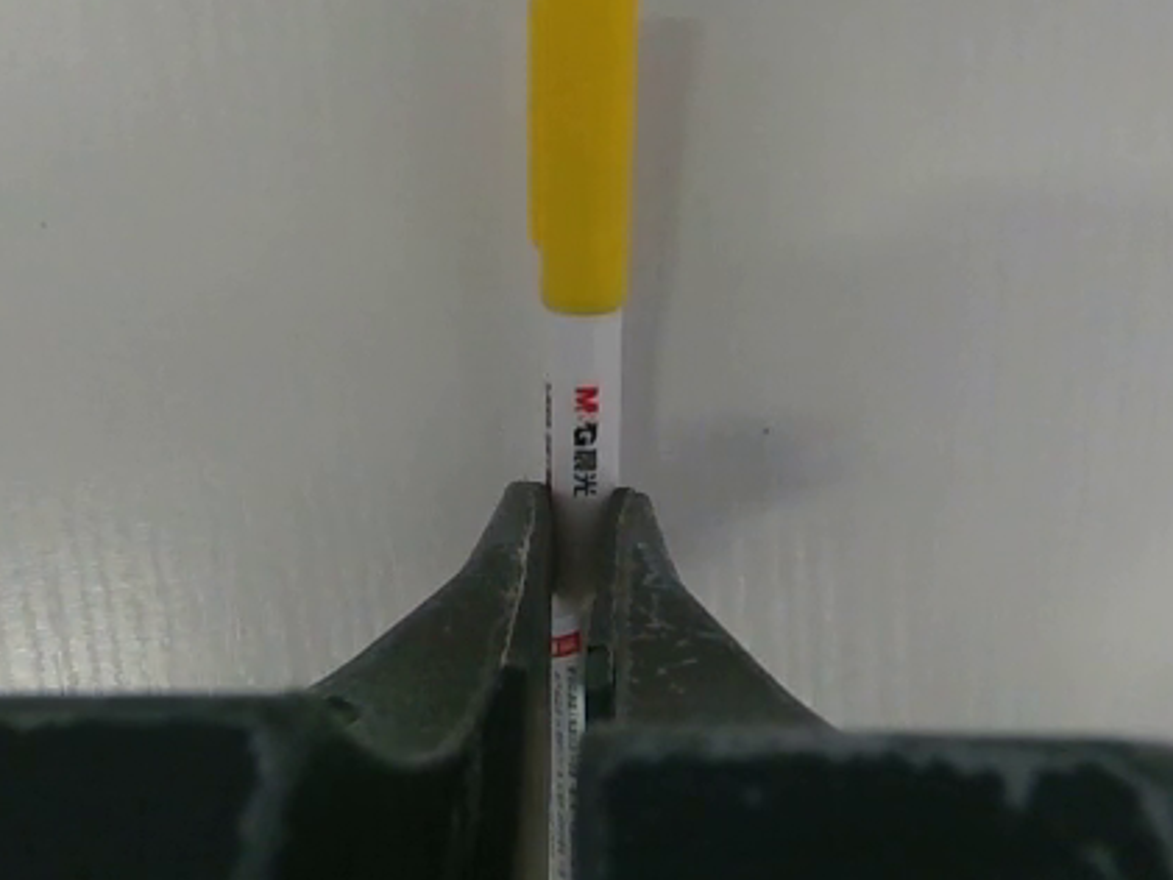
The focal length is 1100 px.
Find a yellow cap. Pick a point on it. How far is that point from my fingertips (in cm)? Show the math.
Where the fingertips would meet: pixel (643, 518), depth ≈ 14.9 cm
Yellow cap: pixel (586, 4), depth ≈ 12.4 cm
Ahead = object depth - fingertip depth = 12.4 - 14.9 = -2.5 cm
Right of the fingertips ≈ -0.7 cm
Down from the fingertips ≈ -6.2 cm
Straight-line distance = √(ahead² + right² + down²) = √((-2.5)² + (-0.7)² + (-6.2)²) = 6.7 cm
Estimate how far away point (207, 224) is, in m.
0.141
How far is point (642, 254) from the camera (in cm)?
15.5
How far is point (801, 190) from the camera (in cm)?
15.8
